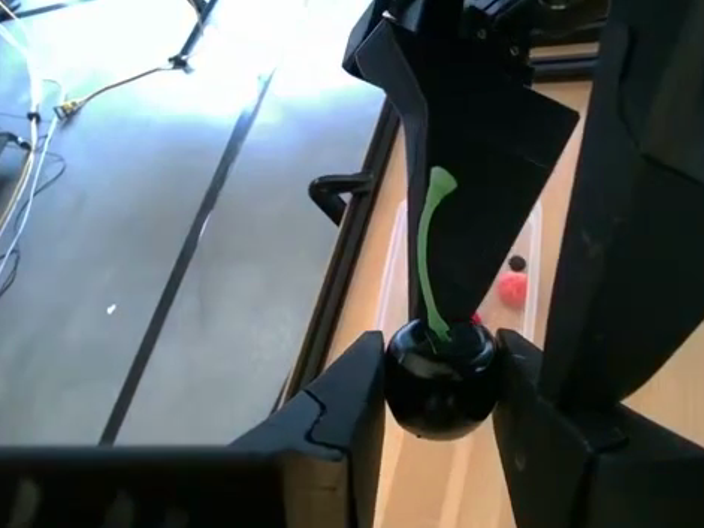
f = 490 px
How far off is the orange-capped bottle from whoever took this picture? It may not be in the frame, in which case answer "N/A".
N/A

Where in the image can you see a green stem? It may not be in the frame, in which case answer "N/A".
x=425, y=265

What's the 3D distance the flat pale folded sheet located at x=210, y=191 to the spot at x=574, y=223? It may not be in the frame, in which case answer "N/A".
N/A

Point to a dark cherry, then give the depth in cm. It may not be in the frame, in which case answer "N/A".
x=440, y=380, 8.9 centimeters

